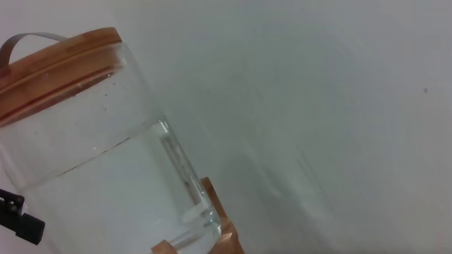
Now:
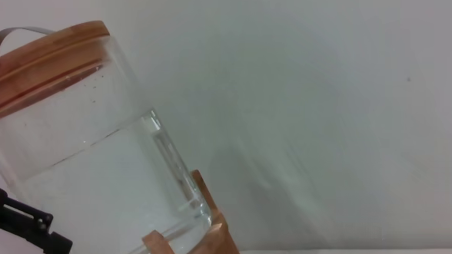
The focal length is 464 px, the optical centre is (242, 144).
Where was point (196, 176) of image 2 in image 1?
[206, 183]
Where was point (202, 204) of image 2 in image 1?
[212, 212]
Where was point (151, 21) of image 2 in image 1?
[163, 27]
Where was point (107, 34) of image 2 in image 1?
[119, 41]
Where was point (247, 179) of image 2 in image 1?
[258, 187]
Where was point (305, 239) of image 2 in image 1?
[316, 248]
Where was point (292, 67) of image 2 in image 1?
[305, 75]
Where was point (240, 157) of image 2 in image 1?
[251, 165]
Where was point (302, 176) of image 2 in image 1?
[313, 185]
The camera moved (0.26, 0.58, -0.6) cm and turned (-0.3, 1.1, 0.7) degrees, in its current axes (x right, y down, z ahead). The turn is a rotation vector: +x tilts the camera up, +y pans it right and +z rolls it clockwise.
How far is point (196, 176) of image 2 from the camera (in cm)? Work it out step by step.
Match in image 1: (206, 183)
Lens distortion: small
Corrected for the turn = (206, 183) rotated by (0.3, -1.1, -0.7) degrees = (198, 181)
Shift in y = 181 − 176 = 5 px, too small to triangulate
Depth ≈ 54.3 cm
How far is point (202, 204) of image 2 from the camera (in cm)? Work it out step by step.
Match in image 1: (212, 212)
Lens distortion: small
Corrected for the turn = (212, 212) rotated by (0.3, -1.1, -0.7) degrees = (204, 210)
Shift in y = 210 − 204 = 6 px, too small to triangulate
Depth ≈ 46.7 cm
